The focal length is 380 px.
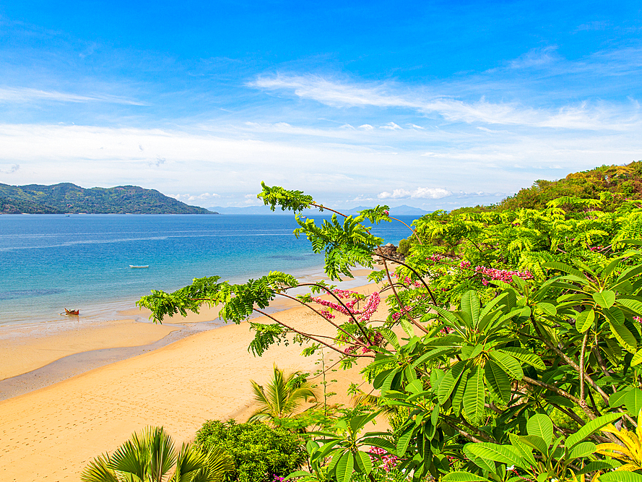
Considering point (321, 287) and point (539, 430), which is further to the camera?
point (321, 287)

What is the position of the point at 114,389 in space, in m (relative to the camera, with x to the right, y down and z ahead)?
(-6.60, 4.73, 12.07)

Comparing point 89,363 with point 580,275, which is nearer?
point 580,275

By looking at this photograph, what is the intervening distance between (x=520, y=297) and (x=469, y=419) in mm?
783

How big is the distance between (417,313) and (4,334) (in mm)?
21988

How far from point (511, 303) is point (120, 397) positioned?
41.3ft

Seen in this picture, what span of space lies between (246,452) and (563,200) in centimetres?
644

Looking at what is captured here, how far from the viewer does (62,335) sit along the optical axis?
18208mm

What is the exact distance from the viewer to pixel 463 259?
16.8 ft

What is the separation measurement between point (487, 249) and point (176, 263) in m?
42.3

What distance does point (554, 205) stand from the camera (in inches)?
254

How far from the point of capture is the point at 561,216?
19.4ft

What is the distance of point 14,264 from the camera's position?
4021 centimetres

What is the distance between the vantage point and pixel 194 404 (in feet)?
35.6

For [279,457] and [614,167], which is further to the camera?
[614,167]

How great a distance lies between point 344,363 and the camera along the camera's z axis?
3.84 metres

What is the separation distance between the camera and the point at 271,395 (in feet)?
26.9

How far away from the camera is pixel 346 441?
202cm

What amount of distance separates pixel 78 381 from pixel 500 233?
14427 mm

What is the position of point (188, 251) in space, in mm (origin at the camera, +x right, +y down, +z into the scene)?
(-19199, 1590, 54951)

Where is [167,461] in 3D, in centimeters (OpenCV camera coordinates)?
(-211, 304, 522)

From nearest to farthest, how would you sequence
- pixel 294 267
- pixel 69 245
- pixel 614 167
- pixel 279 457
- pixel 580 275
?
pixel 580 275 < pixel 279 457 < pixel 614 167 < pixel 294 267 < pixel 69 245

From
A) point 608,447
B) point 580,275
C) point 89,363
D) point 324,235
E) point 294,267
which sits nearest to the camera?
point 608,447
